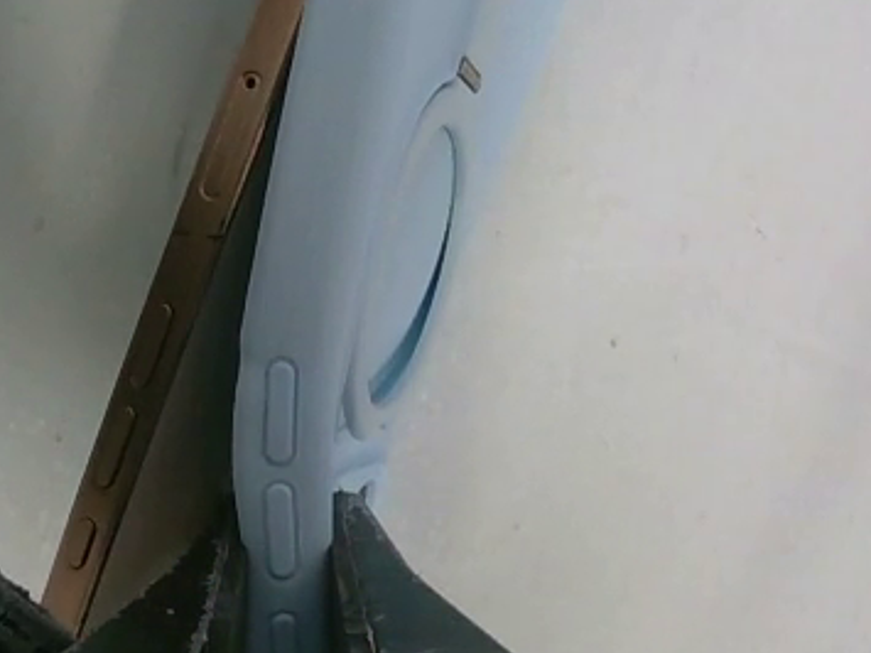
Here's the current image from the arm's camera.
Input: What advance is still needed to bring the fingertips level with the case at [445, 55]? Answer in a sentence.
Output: The approach-axis offset between the TCP and the case at [445, 55] is 2.6 cm.
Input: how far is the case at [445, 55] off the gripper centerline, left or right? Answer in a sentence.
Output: Relative to the jaws, the side-to-side position of the case at [445, 55] is 1.9 cm to the right.
